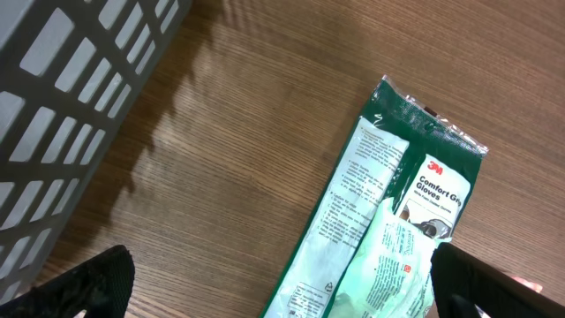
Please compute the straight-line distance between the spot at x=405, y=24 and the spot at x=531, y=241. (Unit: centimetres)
Estimated: 26.0 centimeters.
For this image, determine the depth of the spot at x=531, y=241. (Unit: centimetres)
Its depth is about 29.3 centimeters.
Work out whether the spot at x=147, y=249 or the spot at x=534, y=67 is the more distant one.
The spot at x=534, y=67 lies farther out.
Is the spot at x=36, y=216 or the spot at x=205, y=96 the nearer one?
It's the spot at x=36, y=216.
